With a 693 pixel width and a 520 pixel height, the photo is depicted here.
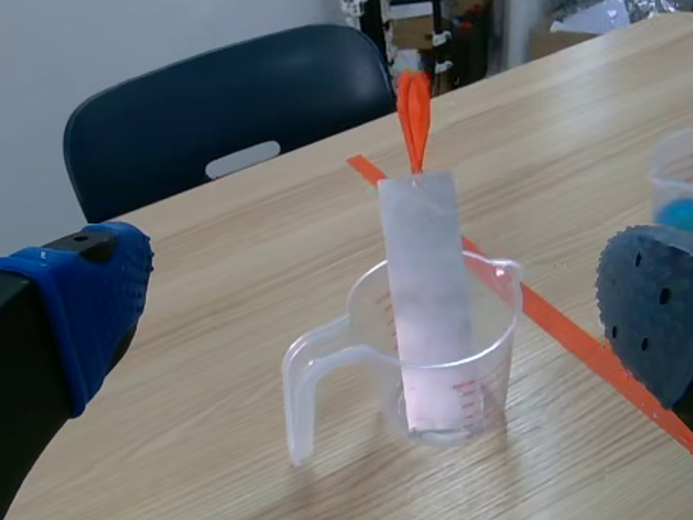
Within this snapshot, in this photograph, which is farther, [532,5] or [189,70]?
[532,5]

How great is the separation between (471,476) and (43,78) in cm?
109.0

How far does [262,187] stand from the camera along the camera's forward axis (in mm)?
626

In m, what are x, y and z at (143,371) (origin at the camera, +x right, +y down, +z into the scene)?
(-0.151, 0.083, 0.437)

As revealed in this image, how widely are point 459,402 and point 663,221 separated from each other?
20.9cm

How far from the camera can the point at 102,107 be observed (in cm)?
72.6

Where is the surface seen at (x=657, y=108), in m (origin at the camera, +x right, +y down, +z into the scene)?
(0.323, -0.158, 0.632)

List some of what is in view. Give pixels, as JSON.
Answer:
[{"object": "strip beaker", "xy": [435, 355]}]

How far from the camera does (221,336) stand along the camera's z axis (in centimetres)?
45.4

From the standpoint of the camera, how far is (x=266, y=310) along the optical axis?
471 mm

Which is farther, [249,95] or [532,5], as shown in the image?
[532,5]

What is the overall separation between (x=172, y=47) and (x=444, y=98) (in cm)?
86.0

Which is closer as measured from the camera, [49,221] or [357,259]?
[357,259]

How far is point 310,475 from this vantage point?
350mm

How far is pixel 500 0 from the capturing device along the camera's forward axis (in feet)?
8.202

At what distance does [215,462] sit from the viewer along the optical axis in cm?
36.6

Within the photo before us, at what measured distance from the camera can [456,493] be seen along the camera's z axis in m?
0.328

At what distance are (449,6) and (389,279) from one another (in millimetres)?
2399
